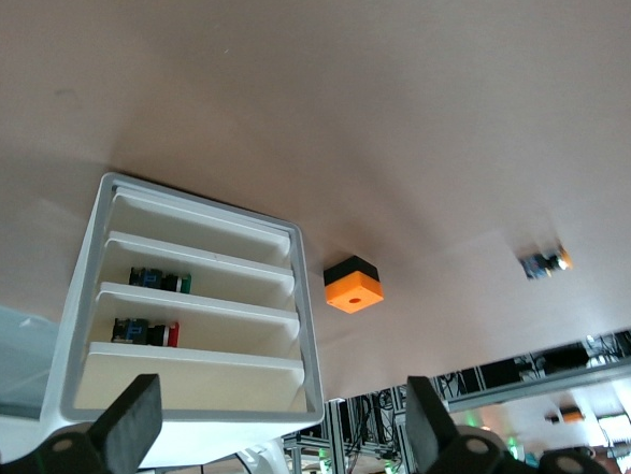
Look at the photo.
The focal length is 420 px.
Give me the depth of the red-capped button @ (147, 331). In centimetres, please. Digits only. 51.3
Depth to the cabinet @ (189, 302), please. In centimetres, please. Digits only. 48.4
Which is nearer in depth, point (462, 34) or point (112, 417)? point (112, 417)
